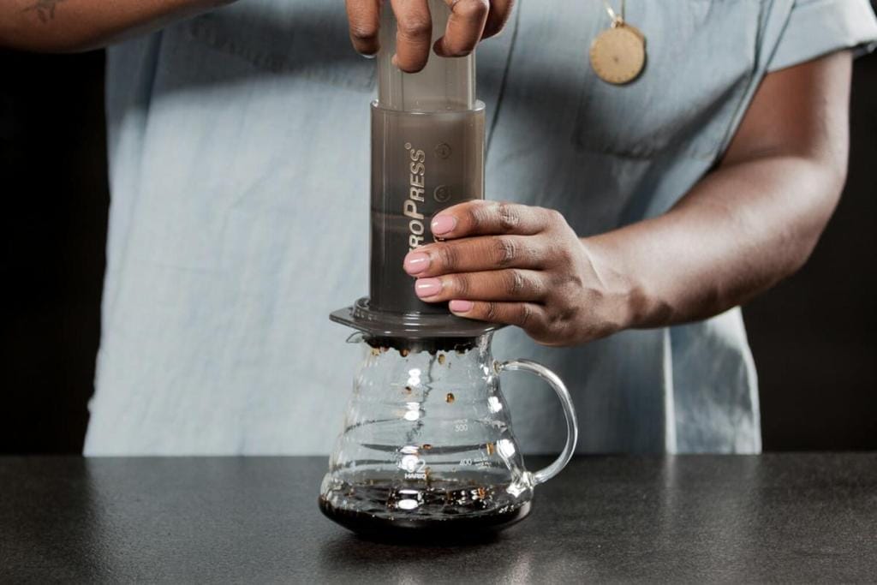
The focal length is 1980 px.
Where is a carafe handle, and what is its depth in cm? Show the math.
Location: (565, 413)
Opposite edges: (534, 361), (565, 466)
Span in pixels = √((565 - 534)² + (466 - 361)²) = 109 px
Actual span ≈ 6.3 cm
Depth = focal length · actual span / span in pixels = 1980 · 6.3 / 109 = 114.4 cm
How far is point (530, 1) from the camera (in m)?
1.440
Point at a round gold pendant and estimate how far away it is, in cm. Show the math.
Location: (618, 54)
Opposite edges: (608, 81), (629, 26)
Span in pixels = √((629 - 608)² + (81 - 26)²) = 59 px
Actual span ≈ 4.4 cm
Depth = focal length · actual span / span in pixels = 1980 · 4.4 / 59 = 147.7 cm
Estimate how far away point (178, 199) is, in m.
1.466
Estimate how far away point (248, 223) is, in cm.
147.0
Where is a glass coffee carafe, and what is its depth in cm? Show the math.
Location: (432, 442)
Opposite edges: (322, 486), (568, 393)
Span in pixels = √((568 - 322)² + (486 - 393)²) = 263 px
Actual span ≈ 15.1 cm
Depth = focal length · actual span / span in pixels = 1980 · 15.1 / 263 = 113.7 cm
